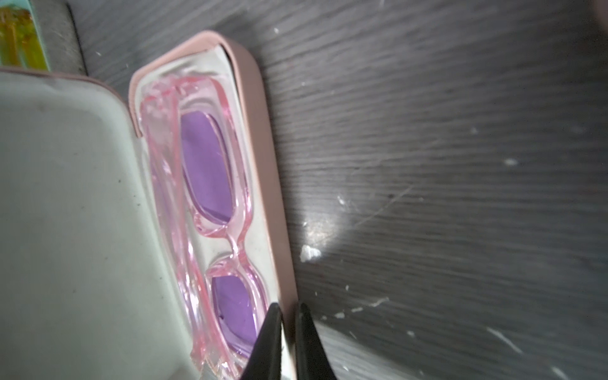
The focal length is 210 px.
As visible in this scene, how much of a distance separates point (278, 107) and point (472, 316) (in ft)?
0.293

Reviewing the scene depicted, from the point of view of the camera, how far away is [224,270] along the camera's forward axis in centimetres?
10.2

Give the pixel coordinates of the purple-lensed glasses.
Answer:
(211, 170)

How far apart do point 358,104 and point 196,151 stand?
2.65 inches

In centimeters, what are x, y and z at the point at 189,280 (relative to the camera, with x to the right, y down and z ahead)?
(-5.9, 4.7, 11.9)

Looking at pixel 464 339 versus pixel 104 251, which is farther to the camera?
pixel 104 251

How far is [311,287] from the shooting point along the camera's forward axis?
95 millimetres

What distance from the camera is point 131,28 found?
10.4 cm

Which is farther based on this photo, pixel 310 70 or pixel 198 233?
pixel 198 233

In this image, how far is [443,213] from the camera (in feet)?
0.202

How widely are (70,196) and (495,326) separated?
0.169 meters

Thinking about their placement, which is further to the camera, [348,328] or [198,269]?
[198,269]

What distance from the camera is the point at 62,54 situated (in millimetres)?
127

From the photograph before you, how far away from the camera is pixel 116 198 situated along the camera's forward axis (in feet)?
0.364

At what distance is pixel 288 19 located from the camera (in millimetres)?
68

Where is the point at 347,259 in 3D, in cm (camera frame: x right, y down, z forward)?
(2.0, 2.5, 8.2)

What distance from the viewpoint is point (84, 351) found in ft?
0.342

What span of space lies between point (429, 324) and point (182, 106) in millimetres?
119
